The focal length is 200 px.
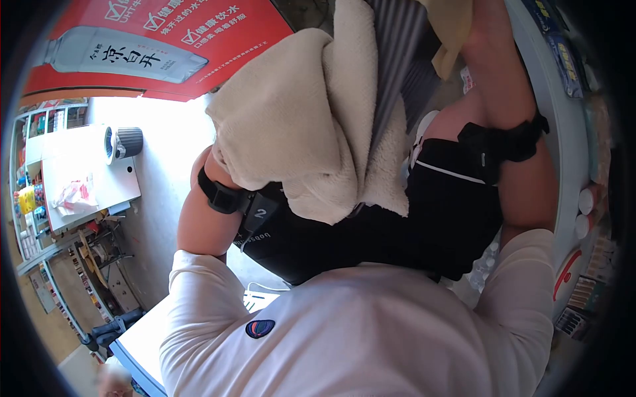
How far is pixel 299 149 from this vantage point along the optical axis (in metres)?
0.10

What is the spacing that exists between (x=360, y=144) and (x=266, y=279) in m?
1.04

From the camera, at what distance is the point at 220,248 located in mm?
281

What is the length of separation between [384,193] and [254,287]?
1005 mm

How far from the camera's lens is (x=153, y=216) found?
108.8 cm

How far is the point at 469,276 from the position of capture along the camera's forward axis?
0.59m

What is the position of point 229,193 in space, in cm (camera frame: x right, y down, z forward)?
(-9.8, -0.2, 21.8)

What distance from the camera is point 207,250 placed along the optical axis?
0.26 m

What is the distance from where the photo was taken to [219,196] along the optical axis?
218 mm

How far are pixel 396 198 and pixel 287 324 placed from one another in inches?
6.90

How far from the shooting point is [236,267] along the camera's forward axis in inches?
39.22

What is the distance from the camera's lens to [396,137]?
12.4 cm

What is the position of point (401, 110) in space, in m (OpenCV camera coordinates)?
(0.059, -0.057, 0.121)

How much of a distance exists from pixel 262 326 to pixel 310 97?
235mm

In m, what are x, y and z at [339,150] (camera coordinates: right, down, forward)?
(0.015, -0.027, 0.120)

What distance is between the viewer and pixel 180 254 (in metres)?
0.24

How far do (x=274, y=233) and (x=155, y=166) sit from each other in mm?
1169
